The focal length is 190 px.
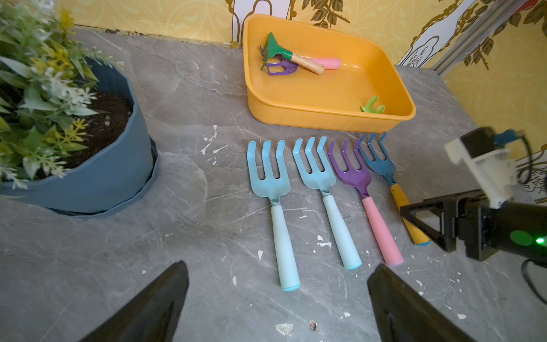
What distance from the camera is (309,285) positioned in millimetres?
261

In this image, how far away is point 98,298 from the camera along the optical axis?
20.5 centimetres

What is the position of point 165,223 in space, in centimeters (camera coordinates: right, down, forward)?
(-14.5, 7.1, 25.3)

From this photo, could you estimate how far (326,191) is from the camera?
0.324 meters

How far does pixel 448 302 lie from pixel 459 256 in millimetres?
88

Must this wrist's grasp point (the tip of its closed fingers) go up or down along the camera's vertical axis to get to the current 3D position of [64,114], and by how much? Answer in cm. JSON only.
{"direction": "up", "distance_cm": 8.4}

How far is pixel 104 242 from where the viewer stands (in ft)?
0.747

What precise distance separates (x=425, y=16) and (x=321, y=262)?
2.211ft

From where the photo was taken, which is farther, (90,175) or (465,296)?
(465,296)

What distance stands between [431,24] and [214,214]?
0.756 metres

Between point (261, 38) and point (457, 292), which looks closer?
point (457, 292)

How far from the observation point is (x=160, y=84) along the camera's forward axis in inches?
13.84

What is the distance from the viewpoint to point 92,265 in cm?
21.6

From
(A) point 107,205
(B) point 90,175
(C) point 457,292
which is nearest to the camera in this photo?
(B) point 90,175

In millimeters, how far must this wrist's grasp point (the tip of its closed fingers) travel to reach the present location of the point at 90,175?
170

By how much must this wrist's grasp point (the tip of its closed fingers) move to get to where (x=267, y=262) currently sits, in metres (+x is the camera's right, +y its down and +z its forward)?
(-0.011, 0.074, 0.166)

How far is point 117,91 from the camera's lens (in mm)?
216

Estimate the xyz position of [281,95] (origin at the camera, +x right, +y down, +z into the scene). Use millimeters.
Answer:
(15, -141, 413)

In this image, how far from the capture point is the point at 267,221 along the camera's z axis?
287 mm

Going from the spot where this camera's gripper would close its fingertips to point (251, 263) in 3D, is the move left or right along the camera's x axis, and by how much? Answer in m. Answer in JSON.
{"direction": "left", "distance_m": 0.032}

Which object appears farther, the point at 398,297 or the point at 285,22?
the point at 285,22

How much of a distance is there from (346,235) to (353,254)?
0.96 inches

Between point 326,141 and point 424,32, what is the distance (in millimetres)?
502

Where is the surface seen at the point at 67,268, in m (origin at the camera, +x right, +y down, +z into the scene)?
(-0.228, 0.106, 0.210)

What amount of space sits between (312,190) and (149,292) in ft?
0.924

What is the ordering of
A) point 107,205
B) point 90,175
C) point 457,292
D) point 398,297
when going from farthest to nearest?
1. point 457,292
2. point 107,205
3. point 90,175
4. point 398,297

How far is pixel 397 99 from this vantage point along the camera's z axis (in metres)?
0.421
